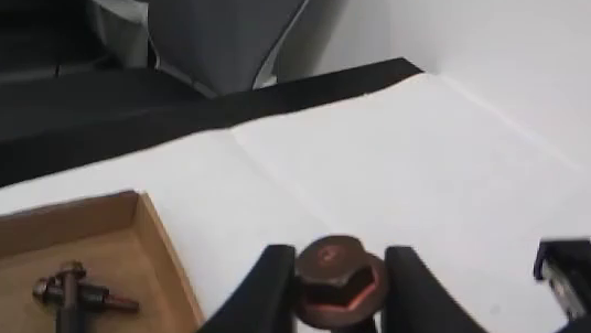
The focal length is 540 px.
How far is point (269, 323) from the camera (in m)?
0.084
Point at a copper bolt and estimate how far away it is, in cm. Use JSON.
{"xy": [331, 282], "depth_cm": 9.9}
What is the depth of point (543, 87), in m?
0.750
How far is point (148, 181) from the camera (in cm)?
54.2
